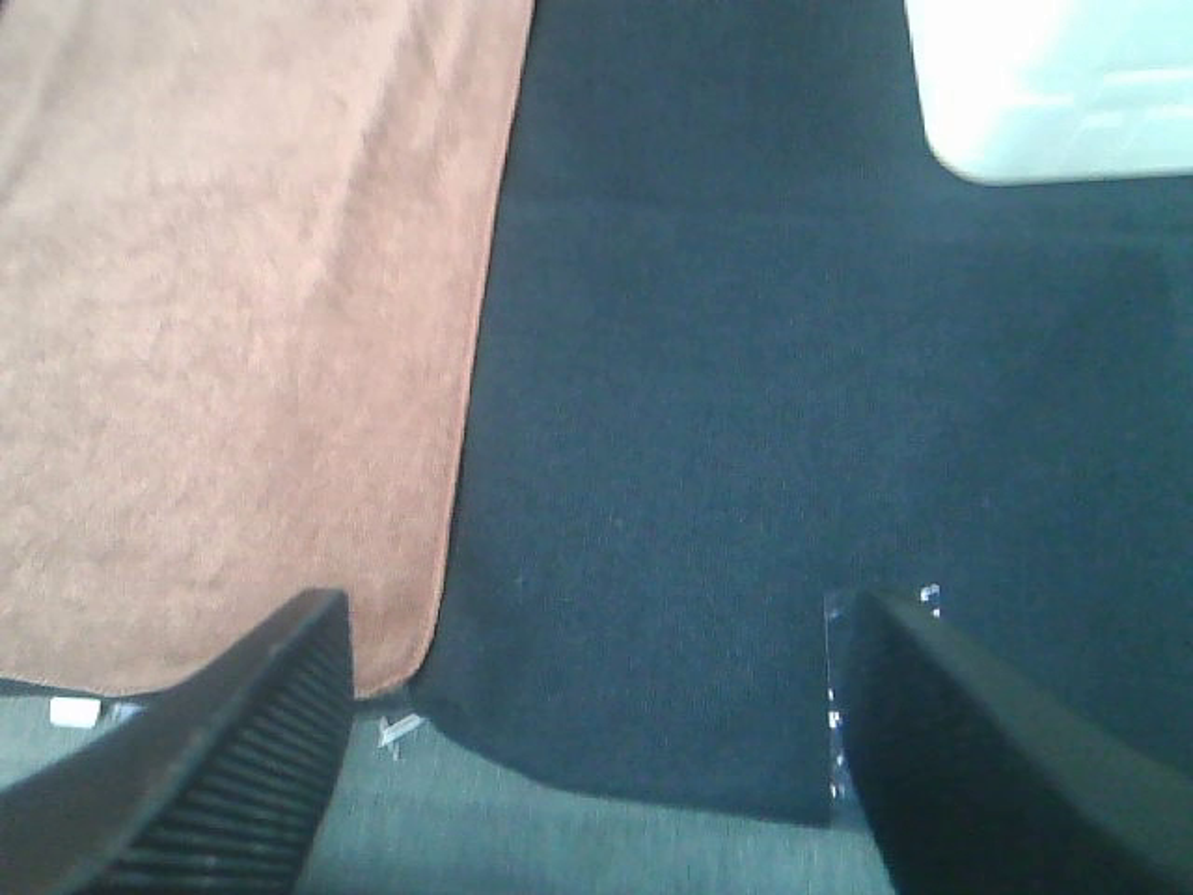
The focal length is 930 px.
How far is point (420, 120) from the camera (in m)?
0.49
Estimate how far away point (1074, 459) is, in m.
0.39
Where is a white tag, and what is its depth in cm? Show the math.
Pixel: (68, 709)
Edges: (49, 713), (99, 713)
Size in pixels = 99 - 49 = 50 px
Actual size ≈ 2.2 cm
Depth = focal length * actual size / size in pixels = 930 * 2.2 / 50 = 40.9 cm
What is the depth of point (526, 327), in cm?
43.9
